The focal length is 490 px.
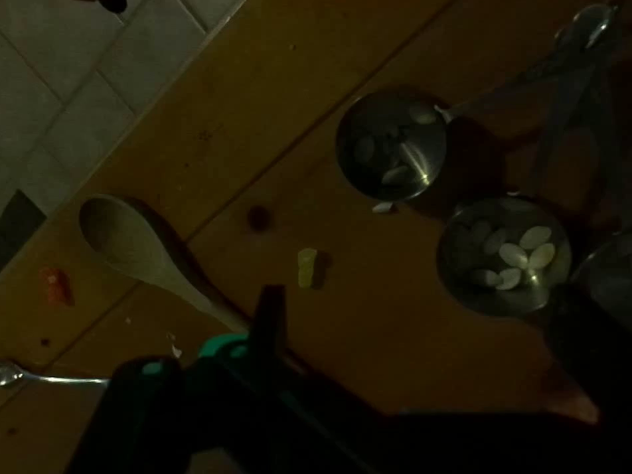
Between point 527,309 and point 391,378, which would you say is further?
point 391,378

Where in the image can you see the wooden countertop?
[378,350]

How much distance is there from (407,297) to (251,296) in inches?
4.55

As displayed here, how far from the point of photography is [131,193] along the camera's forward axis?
1.183 ft

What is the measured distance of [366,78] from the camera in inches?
11.13

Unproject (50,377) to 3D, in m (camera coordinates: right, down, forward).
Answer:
(-0.246, 0.131, 0.458)

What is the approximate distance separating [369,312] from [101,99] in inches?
49.55

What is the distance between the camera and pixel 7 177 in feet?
5.071

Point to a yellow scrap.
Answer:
(307,268)

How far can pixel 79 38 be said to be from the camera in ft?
4.261

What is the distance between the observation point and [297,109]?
302 millimetres

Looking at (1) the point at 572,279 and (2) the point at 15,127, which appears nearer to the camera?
(1) the point at 572,279

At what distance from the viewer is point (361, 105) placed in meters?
0.271

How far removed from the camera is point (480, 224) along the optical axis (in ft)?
0.926

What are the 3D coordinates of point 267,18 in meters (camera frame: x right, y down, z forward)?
(-0.028, -0.128, 0.288)

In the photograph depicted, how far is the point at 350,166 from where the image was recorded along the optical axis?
0.290 meters

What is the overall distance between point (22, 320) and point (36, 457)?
0.177 metres

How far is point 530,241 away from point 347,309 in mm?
130

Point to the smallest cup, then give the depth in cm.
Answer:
(380,115), 27.5 cm

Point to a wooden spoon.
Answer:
(122, 234)

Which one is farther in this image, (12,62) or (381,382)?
(12,62)
